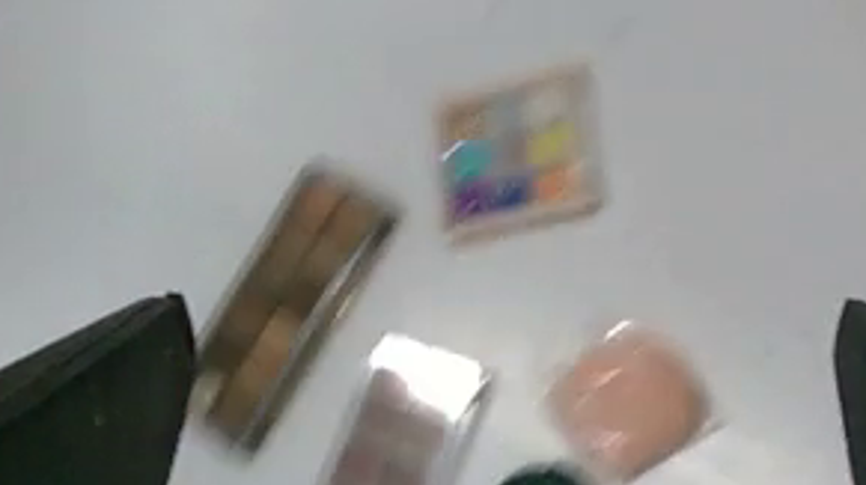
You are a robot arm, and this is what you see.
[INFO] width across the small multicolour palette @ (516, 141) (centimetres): 7.1
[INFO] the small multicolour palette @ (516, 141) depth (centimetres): 52.5
